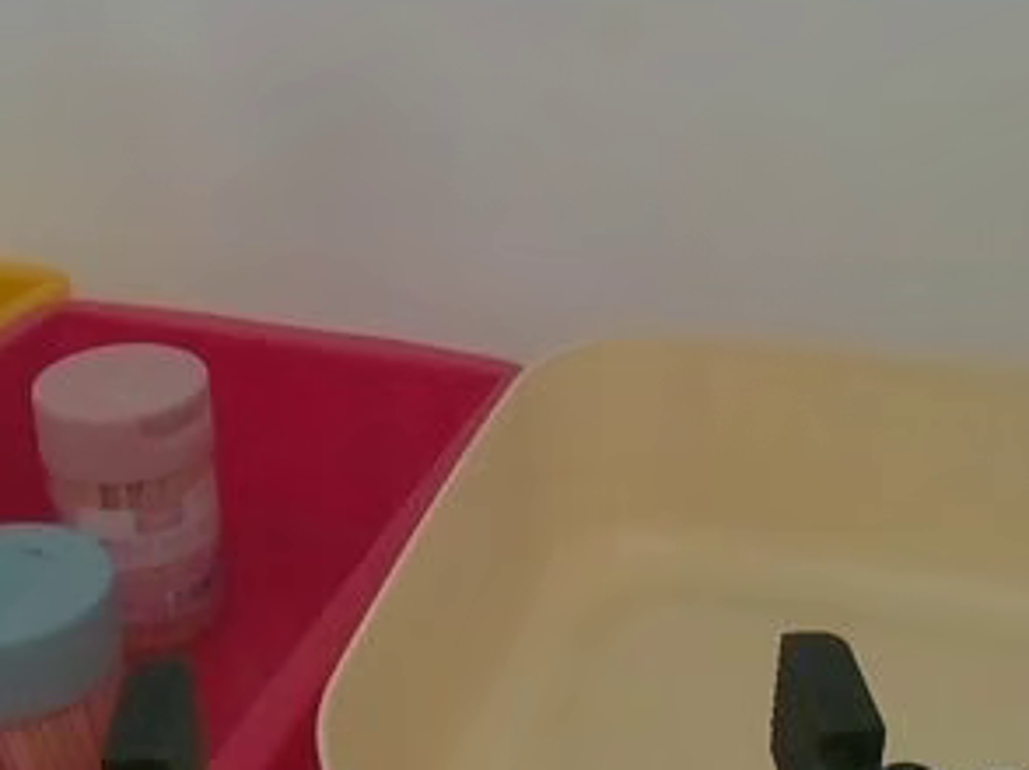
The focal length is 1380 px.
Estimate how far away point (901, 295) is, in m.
0.475
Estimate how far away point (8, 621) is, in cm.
28.5
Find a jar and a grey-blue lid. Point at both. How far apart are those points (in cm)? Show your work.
Jar: at (127, 421), depth ≈ 37.2 cm
Grey-blue lid: at (1, 621), depth ≈ 28.5 cm
Offset across the image ≈ 4.0 cm
Depth offset = 37.2 - 28.5 = 8.7 cm
Distance = sqrt(offset across the image^2 + depth offset^2) = sqrt(4.0^2 + 8.7^2) = 9.6 cm
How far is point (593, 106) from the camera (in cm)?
48.4
